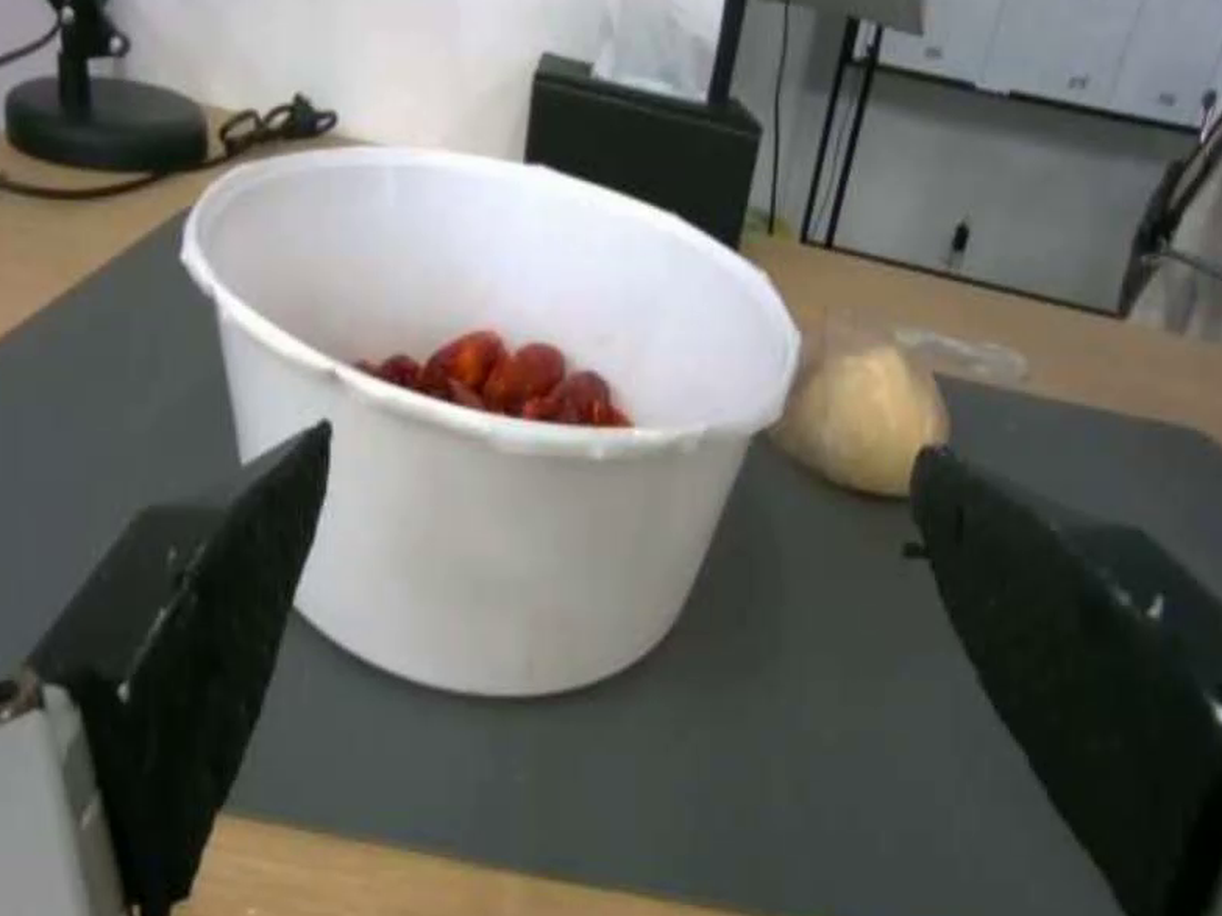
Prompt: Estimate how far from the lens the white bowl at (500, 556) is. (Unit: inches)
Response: About 9.0 in.

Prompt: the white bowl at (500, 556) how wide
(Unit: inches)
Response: About 6.7 in.

